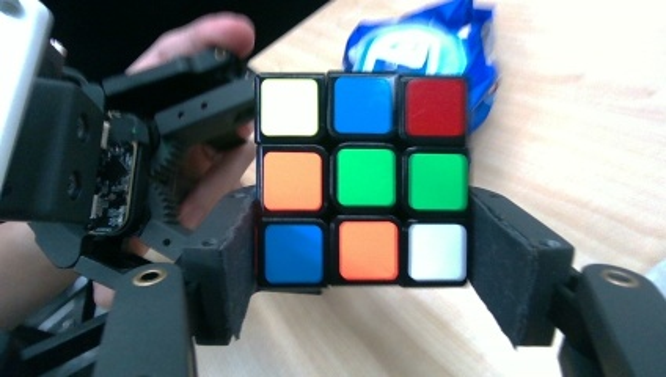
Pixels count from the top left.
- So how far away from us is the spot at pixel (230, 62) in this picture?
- It's about 14.3 centimetres away.
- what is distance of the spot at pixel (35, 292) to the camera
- 22.5 centimetres from the camera.
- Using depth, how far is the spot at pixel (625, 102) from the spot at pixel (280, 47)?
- It comes to 39.4 centimetres.
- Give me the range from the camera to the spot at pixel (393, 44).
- I'd say 26.1 centimetres.
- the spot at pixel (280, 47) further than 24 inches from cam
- no
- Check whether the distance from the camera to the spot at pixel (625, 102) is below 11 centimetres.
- no
